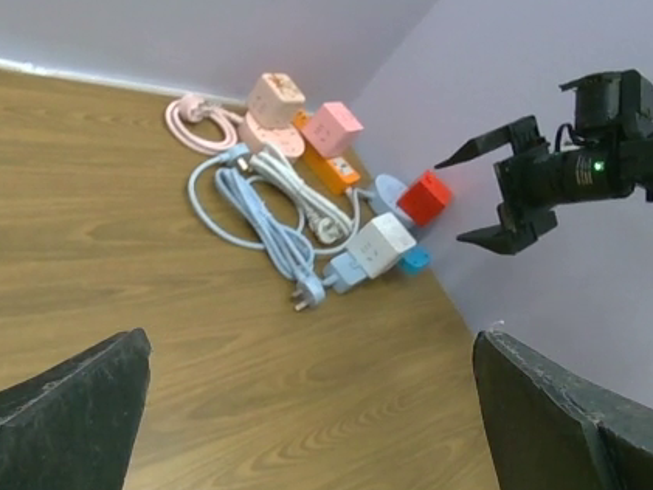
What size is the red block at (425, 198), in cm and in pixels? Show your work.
Physical size ~ 7.4 cm
Edge pixels: (409, 215), (442, 182)
Size in pixels = sqrt((442 - 409)**2 + (215 - 182)**2) = 47 px
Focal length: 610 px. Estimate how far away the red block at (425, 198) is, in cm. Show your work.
Distance = focal length * physical size / size in pixels = 610 * 7.4 / 47 = 96.0 cm
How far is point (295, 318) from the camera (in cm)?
72.8
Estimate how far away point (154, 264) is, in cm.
64.2
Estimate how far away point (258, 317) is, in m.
0.691
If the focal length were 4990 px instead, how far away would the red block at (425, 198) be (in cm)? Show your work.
Distance = focal length * physical size / size in pixels = 4990 * 7.4 / 47 = 785.7 cm
